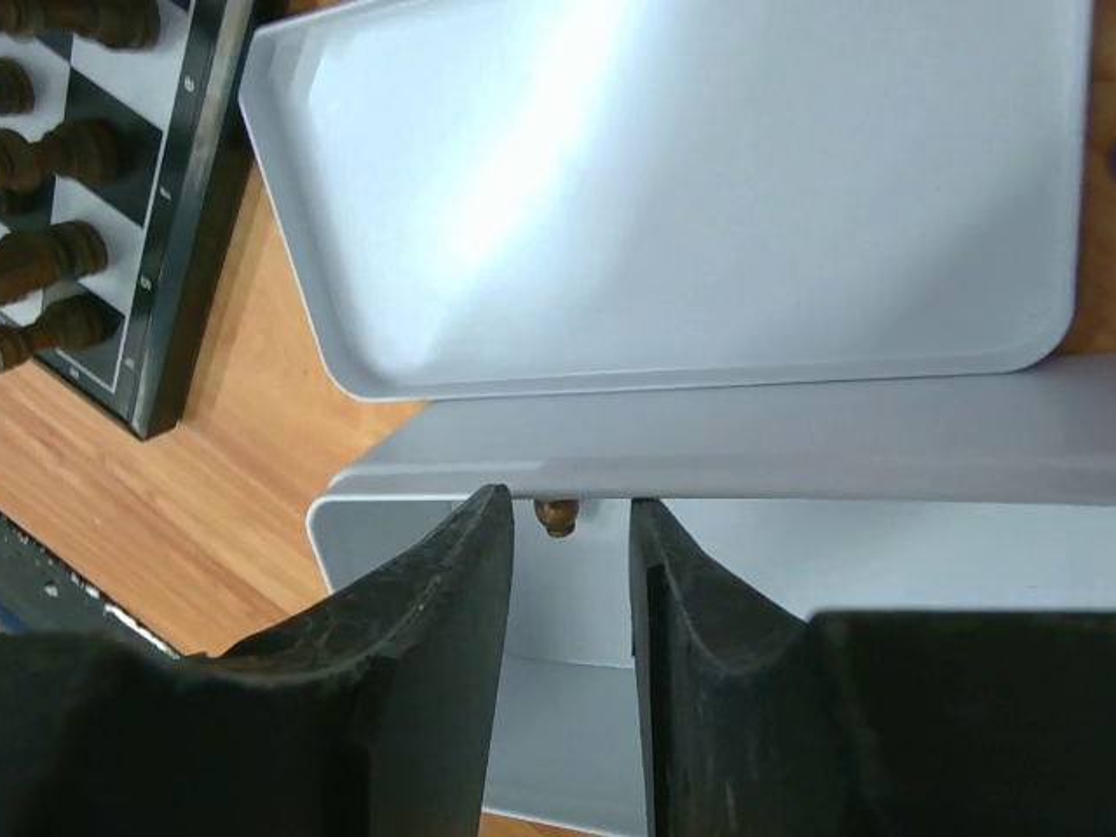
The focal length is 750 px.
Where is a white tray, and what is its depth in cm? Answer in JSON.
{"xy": [618, 192], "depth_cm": 18.0}
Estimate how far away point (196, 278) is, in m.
0.22
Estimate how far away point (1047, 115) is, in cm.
14.6
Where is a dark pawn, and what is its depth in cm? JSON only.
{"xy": [74, 326], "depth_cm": 22.8}
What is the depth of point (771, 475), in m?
0.14
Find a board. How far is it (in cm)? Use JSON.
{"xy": [156, 91], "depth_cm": 19.3}
